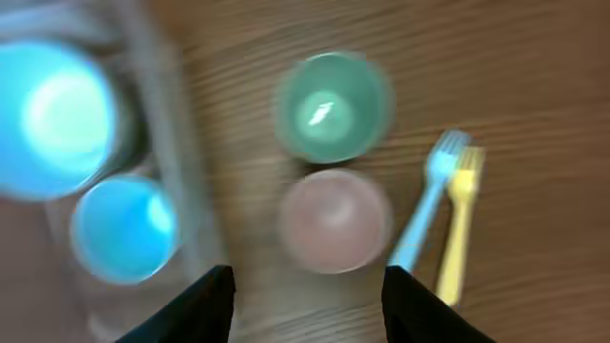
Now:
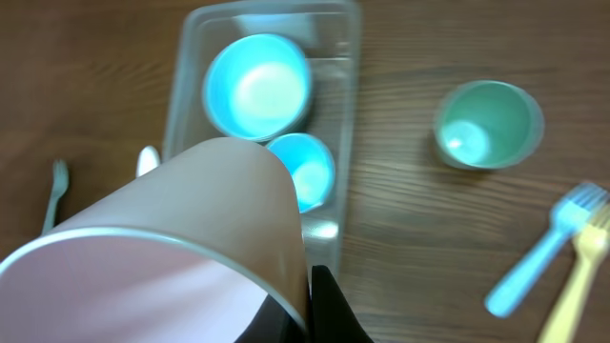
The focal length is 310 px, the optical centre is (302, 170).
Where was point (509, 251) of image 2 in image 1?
[396, 216]
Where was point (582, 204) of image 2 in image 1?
[449, 151]
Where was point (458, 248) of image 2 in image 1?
hidden
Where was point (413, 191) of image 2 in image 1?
[289, 185]
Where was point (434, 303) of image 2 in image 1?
[340, 290]
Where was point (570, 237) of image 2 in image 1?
[445, 186]
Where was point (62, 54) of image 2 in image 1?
out of view
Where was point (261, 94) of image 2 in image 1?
[64, 121]
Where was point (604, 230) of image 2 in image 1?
[471, 170]
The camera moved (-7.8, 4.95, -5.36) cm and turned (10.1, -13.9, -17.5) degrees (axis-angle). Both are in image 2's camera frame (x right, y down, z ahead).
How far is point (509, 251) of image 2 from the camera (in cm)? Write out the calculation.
In image 1: (396, 216)
Lens distortion: small
Without the rotation = (396, 216) rotated by (-10.1, 13.9, 17.5) degrees = (462, 326)
Disparity in y = 326 - 251 = 75 px
Pixels from centre = 326 - 170 = 156 px
Depth = (focal length * move down - pixels from centre * move ahead) / disparity = (310 * 4.95 - 156 * (-5.36)) / 75 = (1534.5 - (-836.16)) / 75 = 2370.66 / 75 = 31.6 cm
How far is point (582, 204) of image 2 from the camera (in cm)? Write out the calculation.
In image 1: (449, 151)
Lens distortion: small
Without the rotation = (449, 151) rotated by (-10.1, 13.9, 17.5) degrees = (548, 273)
Disparity in y = 273 - 204 = 69 px
Pixels from centre = 273 - 170 = 103 px
Depth = (focal length * move down - pixels from centre * move ahead) / disparity = (310 * 4.95 - 103 * (-5.36)) / 69 = (1534.5 - (-552.08)) / 69 = 2086.58 / 69 = 30.2 cm
